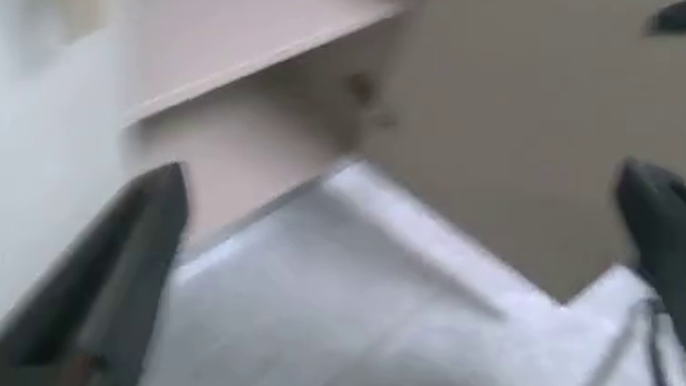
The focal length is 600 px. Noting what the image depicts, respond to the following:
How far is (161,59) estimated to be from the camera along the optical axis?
536 millimetres

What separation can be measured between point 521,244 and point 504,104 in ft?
0.670

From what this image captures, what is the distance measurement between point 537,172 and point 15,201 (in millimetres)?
540

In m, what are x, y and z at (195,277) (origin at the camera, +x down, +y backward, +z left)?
(0.117, -0.821, 0.202)

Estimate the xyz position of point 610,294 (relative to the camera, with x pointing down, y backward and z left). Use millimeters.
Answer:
(187, -1073, -496)

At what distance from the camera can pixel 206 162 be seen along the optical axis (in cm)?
80.7

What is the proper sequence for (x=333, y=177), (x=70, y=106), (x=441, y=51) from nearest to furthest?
(x=70, y=106) < (x=441, y=51) < (x=333, y=177)

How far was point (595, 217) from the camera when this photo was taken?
26.73 inches

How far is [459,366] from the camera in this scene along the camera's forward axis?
35.02 inches

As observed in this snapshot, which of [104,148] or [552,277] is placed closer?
[104,148]

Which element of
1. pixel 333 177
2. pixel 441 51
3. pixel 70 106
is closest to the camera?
pixel 70 106

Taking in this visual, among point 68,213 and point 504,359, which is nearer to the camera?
point 68,213

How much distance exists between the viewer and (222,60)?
1.819 feet

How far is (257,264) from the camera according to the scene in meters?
0.861

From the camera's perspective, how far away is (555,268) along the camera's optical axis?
761 millimetres

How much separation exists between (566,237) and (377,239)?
319 millimetres

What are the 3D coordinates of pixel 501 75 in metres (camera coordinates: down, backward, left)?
(-0.132, -0.665, -0.179)

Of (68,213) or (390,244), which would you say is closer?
(68,213)

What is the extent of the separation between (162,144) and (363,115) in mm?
278

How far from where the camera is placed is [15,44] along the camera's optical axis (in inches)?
12.20

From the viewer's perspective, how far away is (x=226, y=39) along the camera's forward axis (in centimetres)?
57.7

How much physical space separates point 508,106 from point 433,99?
10.3cm

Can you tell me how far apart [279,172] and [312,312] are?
20.8 centimetres
